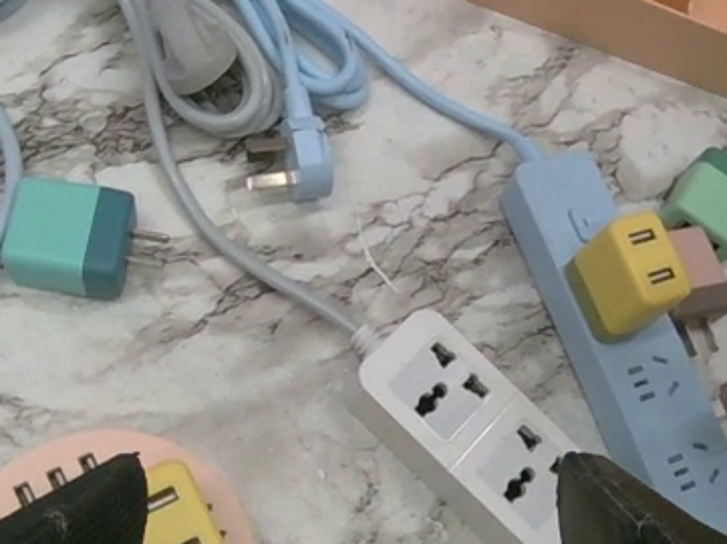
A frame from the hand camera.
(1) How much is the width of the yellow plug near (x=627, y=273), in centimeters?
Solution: Probably around 4.5cm.
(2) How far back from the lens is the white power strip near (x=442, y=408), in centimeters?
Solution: Approximately 35.6cm.
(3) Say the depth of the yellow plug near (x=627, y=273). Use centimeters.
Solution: Depth: 35.1cm.
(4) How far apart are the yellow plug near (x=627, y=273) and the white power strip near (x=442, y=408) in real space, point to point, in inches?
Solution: Estimated: 3.6in.
